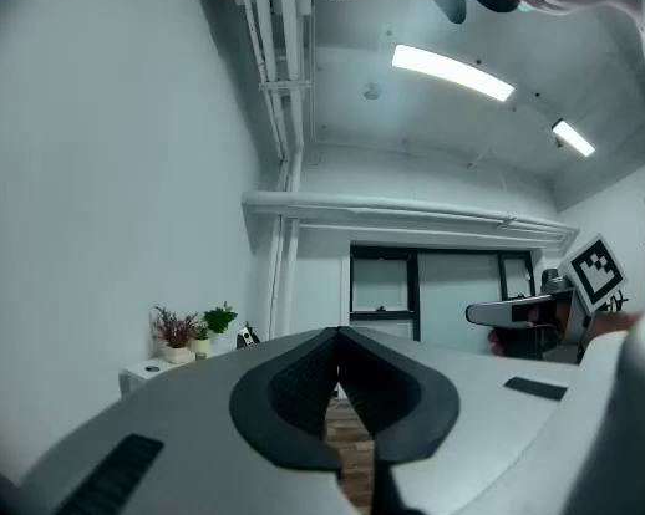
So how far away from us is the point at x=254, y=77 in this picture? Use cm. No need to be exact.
141
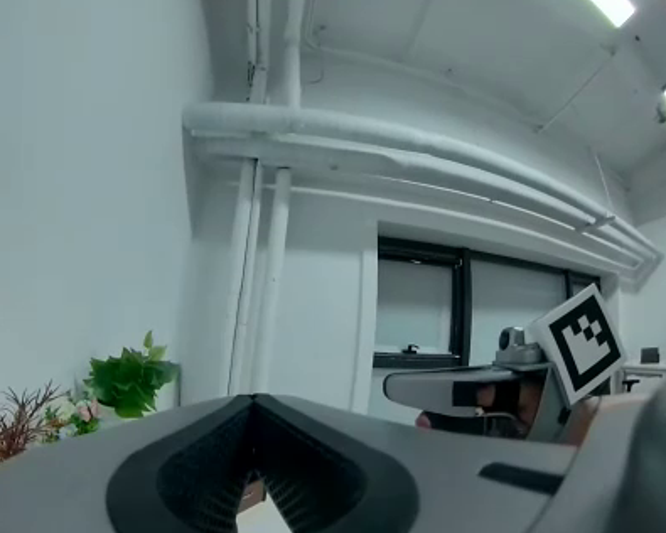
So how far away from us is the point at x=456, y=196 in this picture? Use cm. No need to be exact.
194
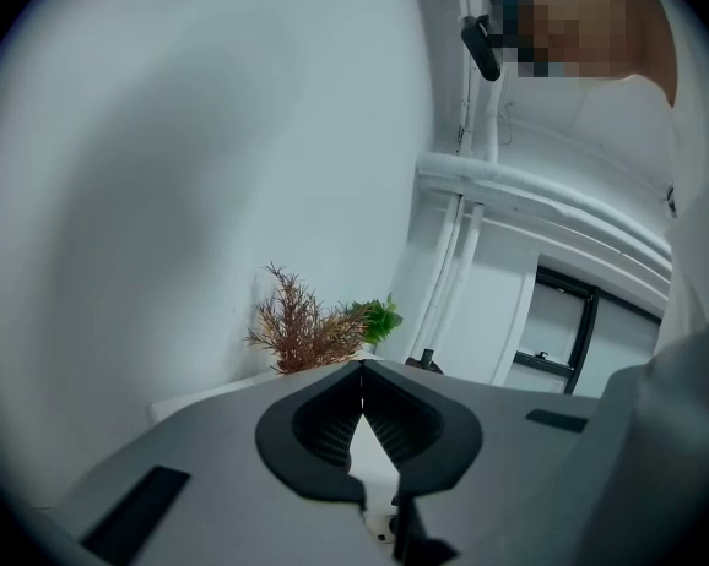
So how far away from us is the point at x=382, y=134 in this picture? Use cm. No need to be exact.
61
